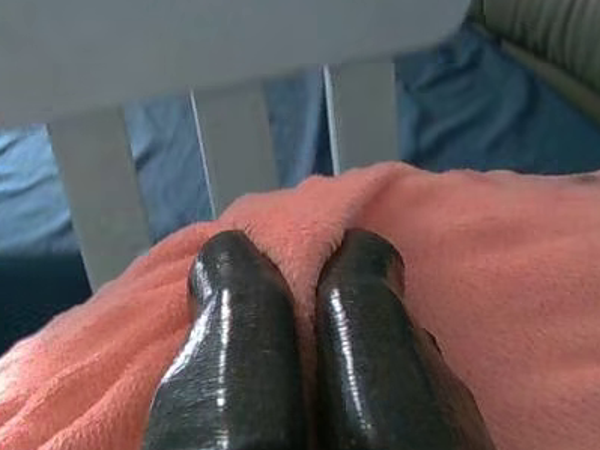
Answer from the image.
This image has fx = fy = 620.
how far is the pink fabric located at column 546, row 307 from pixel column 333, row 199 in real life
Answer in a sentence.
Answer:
As the crow flies, pixel column 333, row 199 to the pink fabric located at column 546, row 307 is 4.0 centimeters.
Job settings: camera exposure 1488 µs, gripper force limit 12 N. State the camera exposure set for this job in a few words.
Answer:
1488 µs
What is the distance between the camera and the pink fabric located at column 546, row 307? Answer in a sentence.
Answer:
The pink fabric located at column 546, row 307 has a depth from the camera of 10.6 centimeters.
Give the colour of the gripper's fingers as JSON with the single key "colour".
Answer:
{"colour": "black"}
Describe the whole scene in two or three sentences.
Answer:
Two shiny dark gripper fingers reach in from the bottom of the view towards a soft, fuzzy salmon-pink fabric. Behind the fabric is a pale grey slatted structure, with blue fabric visible through the gaps. A greenish-grey padded-looking surface shows in the top right corner.
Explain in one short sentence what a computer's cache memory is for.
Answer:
Cache memory keeps frequently used data close to the processor so it can be accessed faster.
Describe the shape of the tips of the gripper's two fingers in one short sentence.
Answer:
The tips of the two fingers are rounded.
